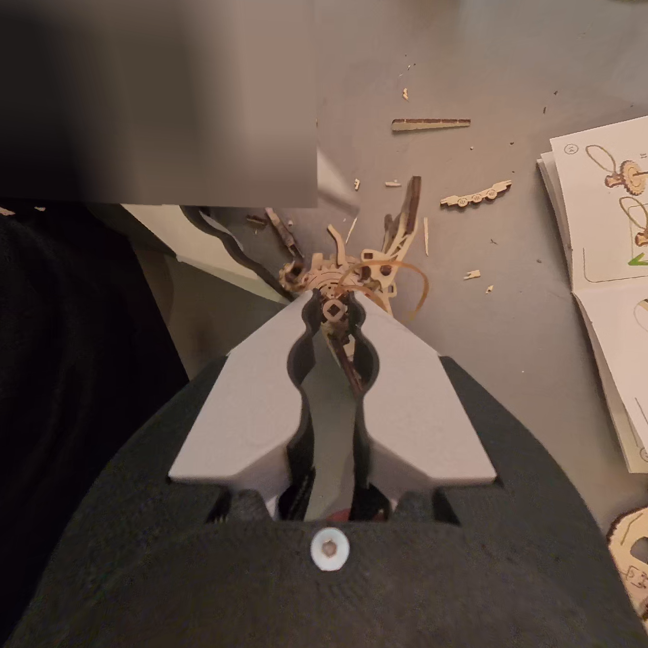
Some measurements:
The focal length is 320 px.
Operator: From this vantage point, how far off is the tapered wooden strip at (430, 123)? Answer in a sentence.
Robot: Seen from the camera, the tapered wooden strip at (430, 123) lies at a depth of 22 cm.
Operator: Does the point at (101, 487) fall at a range of less than 4 cm from the camera? (yes/no)
Robot: No.
Operator: What's the 3D distance the model at (348, 276) to the point at (484, 216)? Answer in a sentence.
Robot: From the model at (348, 276) to the point at (484, 216) it is 11 cm.
Operator: how far away is the point at (484, 216) from the camera in this shot
Answer in a sentence.
Robot: Along the camera's viewing axis, the point at (484, 216) is 20 cm out.
